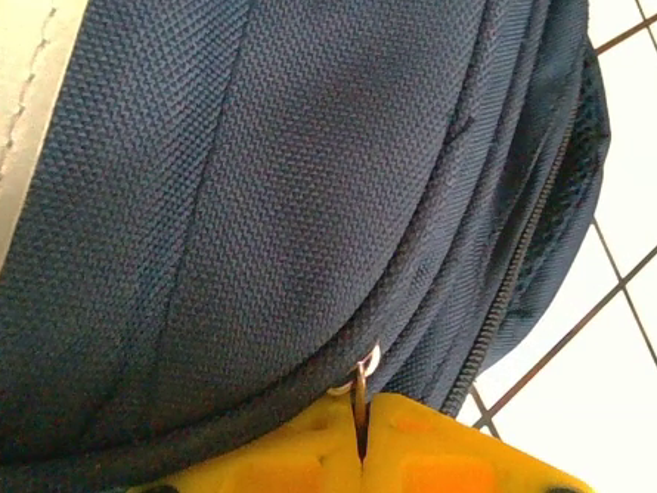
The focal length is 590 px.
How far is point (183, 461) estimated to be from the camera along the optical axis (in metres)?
0.071

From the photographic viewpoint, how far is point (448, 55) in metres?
0.083

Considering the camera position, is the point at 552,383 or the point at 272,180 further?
the point at 552,383

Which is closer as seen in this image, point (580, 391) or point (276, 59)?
point (276, 59)

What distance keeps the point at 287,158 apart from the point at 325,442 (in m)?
0.038

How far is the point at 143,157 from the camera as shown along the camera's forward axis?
0.076 metres

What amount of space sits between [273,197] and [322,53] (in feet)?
0.069

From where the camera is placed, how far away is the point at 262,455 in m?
0.074

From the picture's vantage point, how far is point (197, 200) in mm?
80

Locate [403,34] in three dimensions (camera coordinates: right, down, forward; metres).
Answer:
(0.011, -0.030, 0.082)

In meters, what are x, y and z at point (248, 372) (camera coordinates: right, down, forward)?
(-0.011, 0.017, 0.080)

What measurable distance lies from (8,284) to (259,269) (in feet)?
0.103

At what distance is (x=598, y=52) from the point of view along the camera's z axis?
27.5 cm

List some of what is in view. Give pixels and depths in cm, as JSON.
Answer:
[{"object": "bag", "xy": [248, 121], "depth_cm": 8.0}]

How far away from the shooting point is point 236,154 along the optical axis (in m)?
0.080

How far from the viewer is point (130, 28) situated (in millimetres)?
73

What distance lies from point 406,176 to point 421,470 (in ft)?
0.126

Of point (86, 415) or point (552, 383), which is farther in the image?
point (552, 383)
